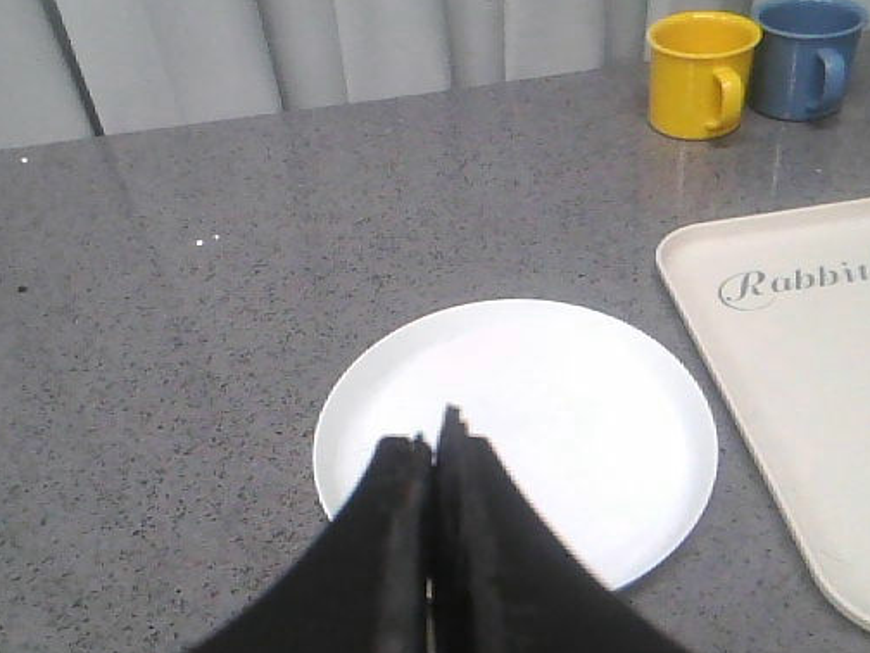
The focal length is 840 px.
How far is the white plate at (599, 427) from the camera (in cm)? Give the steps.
Real span ≈ 18.5 cm
Edge pixels: (339, 381), (713, 476)
Apparent span = sqrt((713 - 339)^2 + (476 - 381)^2) = 386 px
Depth = focal length * real span / apparent span = 840 * 18.5 / 386 = 40.3 cm
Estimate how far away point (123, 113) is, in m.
0.70
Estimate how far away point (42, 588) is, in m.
0.38
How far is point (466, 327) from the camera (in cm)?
46.8
